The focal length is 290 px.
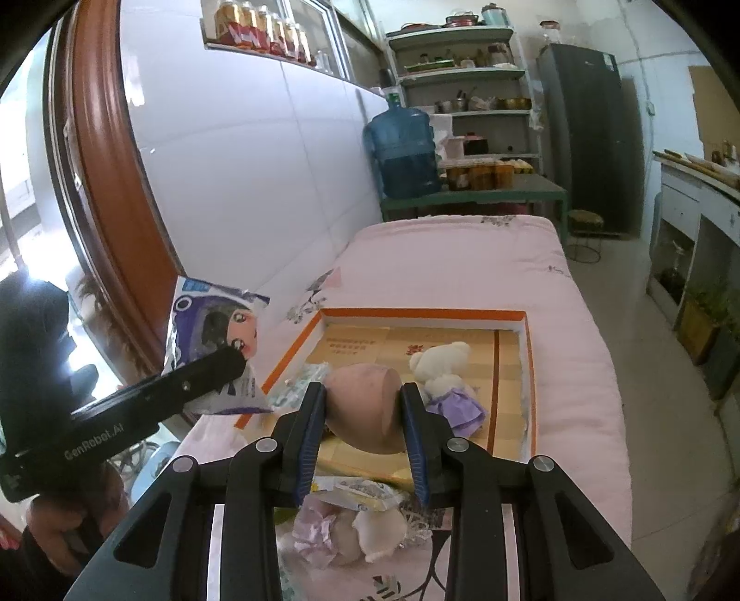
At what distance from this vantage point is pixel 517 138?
1736 millimetres

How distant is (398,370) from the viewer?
1.102ft

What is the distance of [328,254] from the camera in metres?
0.742

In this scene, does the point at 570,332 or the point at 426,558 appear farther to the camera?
the point at 570,332

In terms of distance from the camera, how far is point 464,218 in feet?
2.241

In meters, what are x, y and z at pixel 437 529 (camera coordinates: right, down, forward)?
(0.058, 0.173, 0.179)

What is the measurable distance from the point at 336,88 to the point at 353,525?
1.135 metres

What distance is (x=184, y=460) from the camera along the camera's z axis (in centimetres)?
6.5

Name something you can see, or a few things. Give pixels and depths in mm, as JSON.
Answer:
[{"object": "tan foam ball", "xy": [363, 414], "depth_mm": 107}, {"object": "white wall", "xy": [259, 185], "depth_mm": 481}, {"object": "pink-sheeted bed", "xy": [463, 259], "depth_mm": 541}, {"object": "yellow packet", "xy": [361, 493], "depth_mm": 139}, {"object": "purple dress", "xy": [460, 413], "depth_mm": 231}, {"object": "bag", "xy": [213, 333], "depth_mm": 156}]

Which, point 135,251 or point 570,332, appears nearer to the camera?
point 135,251

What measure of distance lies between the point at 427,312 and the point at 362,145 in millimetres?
923

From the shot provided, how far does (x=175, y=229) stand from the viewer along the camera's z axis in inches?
12.59

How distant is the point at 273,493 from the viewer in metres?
0.065

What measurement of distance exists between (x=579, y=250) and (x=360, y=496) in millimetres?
2084

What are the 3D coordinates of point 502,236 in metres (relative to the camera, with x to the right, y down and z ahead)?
(0.313, -0.182, 0.579)

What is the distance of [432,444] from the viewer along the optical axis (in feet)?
0.265

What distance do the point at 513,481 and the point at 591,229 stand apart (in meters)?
2.274

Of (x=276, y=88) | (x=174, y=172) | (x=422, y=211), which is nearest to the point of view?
(x=174, y=172)
